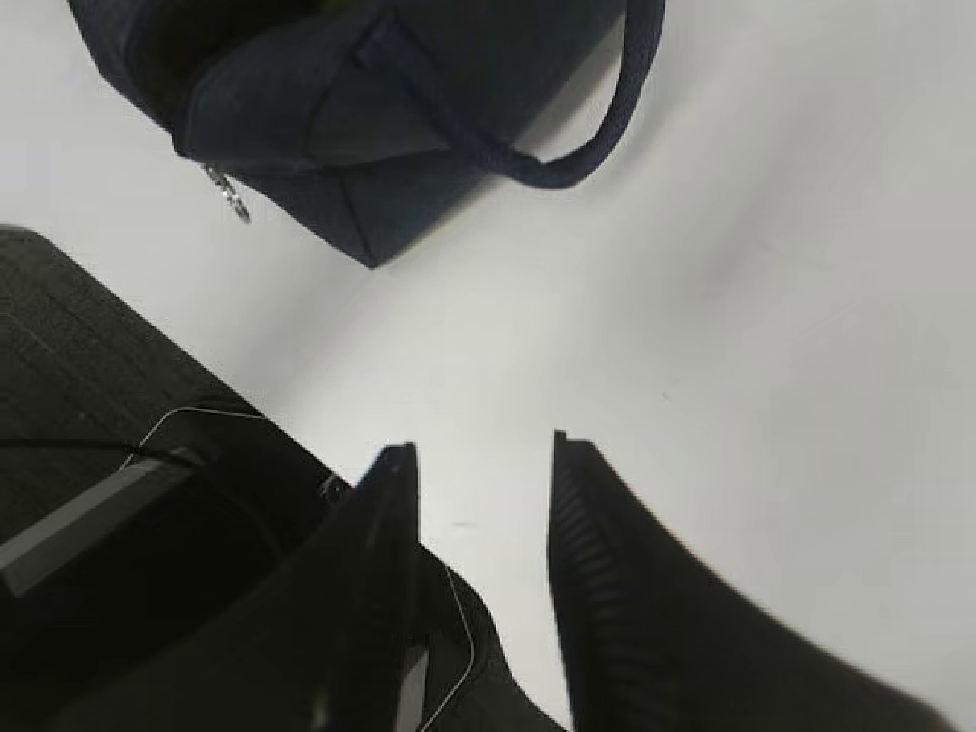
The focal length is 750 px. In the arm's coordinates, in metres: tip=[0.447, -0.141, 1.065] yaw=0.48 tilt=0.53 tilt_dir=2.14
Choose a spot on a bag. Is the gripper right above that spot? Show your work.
Bag: at (363, 113)
Going straight down, the gripper lands at: (502, 437)
Error right in the picture ≈ -0.044 m
Error up in the picture ≈ 0.115 m
Picture right, in the arm's axes = (cos(yaw), sin(yaw)) = (cos(0.48), sin(0.48)) = (0.887, 0.462)
Picture up, in the arm's axes = (-sin(yaw), cos(yaw)) = (-0.462, 0.887)
Move = error right × picture right + error up × picture up = -0.044 × (0.887, 0.462) + 0.115 × (-0.462, 0.887) = (-0.092, 0.082) m
Goal = tip + move = (0.447, -0.141) + (-0.092, 0.082) = (0.355, -0.059) m
Distance to move = √((-0.092)² + 0.082²) = 0.123 m
Lined up (within 0.02 m)? 0.123 ≥ 0.02, so no
